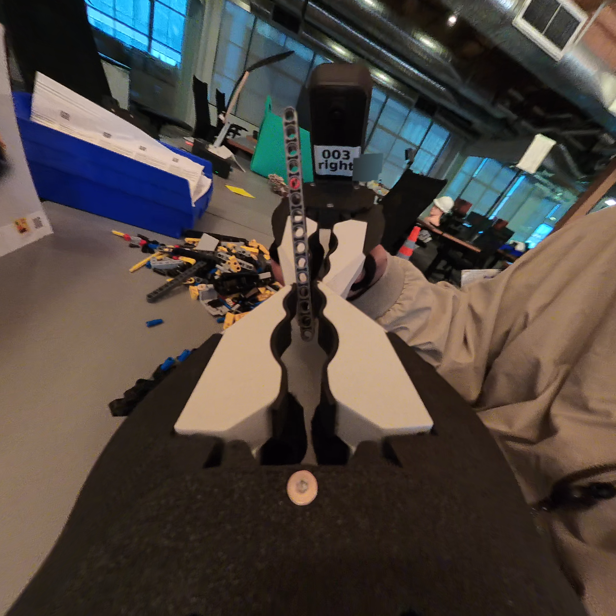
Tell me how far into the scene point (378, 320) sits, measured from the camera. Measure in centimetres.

37.5 cm

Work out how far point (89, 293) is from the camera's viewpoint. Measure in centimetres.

27.2 cm

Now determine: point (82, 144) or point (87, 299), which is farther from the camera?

point (82, 144)

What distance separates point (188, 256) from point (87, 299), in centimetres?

13.1 cm

